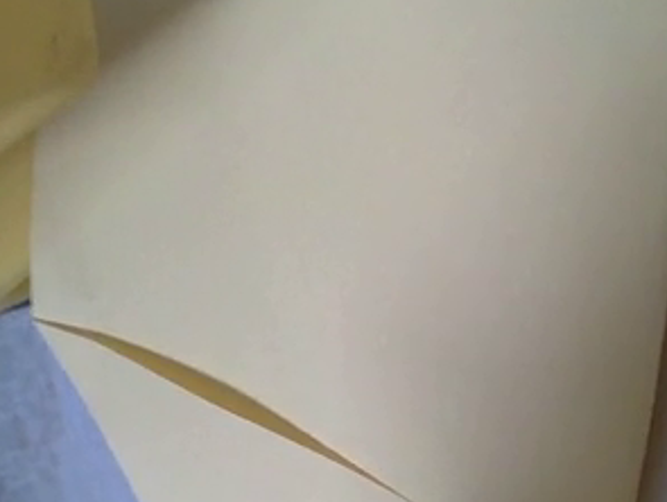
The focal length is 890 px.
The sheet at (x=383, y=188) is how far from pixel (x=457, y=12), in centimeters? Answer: They're about 2.1 centimeters apart.
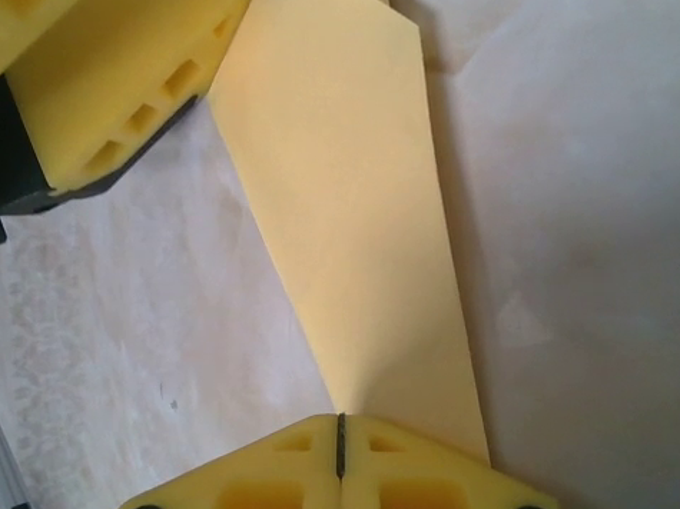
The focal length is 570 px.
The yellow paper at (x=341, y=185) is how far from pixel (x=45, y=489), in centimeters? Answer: They're about 36.1 centimeters apart.
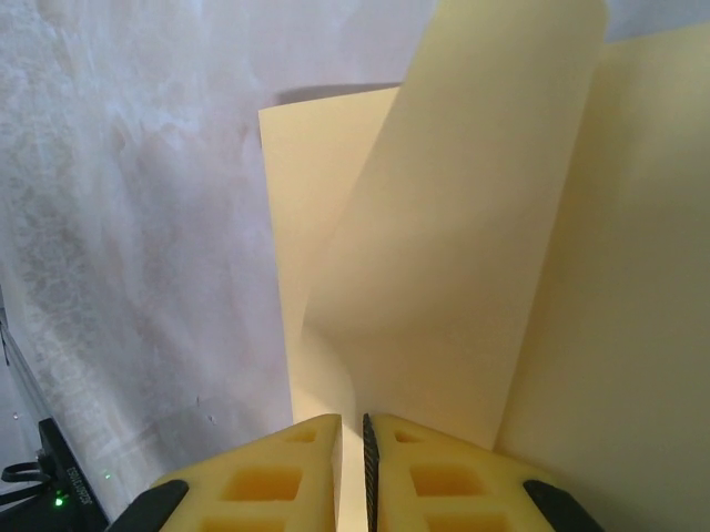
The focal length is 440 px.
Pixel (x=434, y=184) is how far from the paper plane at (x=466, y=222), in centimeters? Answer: They're about 0.9 centimeters apart.
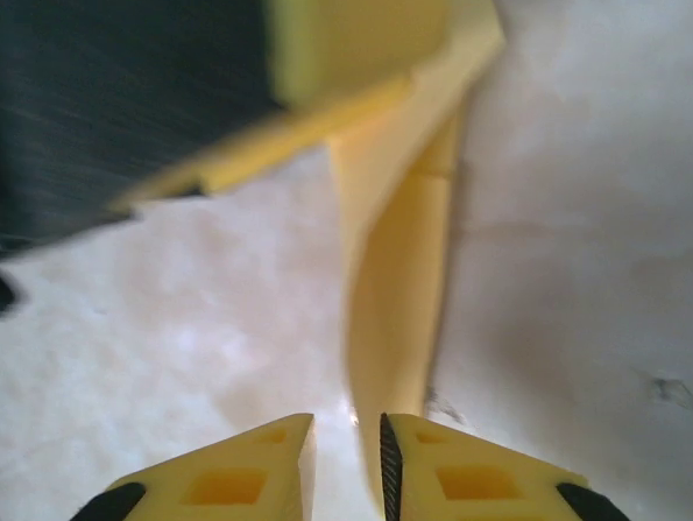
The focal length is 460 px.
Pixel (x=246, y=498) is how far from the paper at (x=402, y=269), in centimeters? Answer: They're about 7.1 centimeters apart.
